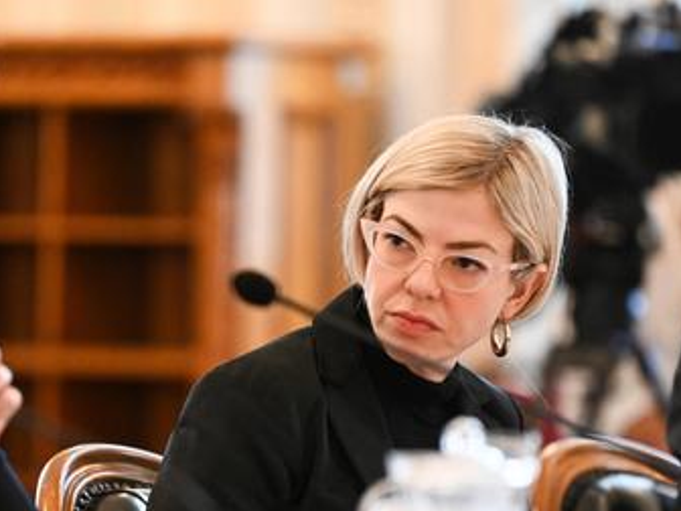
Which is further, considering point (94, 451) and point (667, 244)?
point (667, 244)

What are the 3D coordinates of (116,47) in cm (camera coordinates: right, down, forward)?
(-58, -54, 1166)

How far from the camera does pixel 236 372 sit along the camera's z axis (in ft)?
15.6

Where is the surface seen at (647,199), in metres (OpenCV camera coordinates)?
(0.64, -0.12, 9.42)

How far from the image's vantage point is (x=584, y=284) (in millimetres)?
9203

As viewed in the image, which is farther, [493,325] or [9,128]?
[9,128]

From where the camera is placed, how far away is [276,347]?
486cm

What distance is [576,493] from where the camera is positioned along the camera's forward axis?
4.94 meters

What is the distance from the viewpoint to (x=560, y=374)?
922cm

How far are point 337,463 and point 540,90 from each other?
454cm

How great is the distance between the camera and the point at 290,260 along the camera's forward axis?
12071 millimetres

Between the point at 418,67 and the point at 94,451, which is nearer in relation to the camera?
the point at 94,451

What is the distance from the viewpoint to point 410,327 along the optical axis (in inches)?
183

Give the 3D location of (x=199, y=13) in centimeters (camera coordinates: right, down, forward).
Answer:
(-39, -66, 1229)

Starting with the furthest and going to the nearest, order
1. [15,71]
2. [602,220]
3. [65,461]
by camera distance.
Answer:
[15,71] → [602,220] → [65,461]

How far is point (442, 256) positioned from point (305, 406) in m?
0.23

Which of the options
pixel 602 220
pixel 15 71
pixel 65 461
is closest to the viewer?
pixel 65 461

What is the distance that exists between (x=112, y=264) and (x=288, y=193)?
592 mm

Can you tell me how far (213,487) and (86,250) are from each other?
7801 mm

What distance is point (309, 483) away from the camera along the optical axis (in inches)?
184

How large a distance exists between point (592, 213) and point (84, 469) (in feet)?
14.7

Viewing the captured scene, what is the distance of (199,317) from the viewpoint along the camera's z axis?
1167cm

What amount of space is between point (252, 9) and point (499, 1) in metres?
0.78
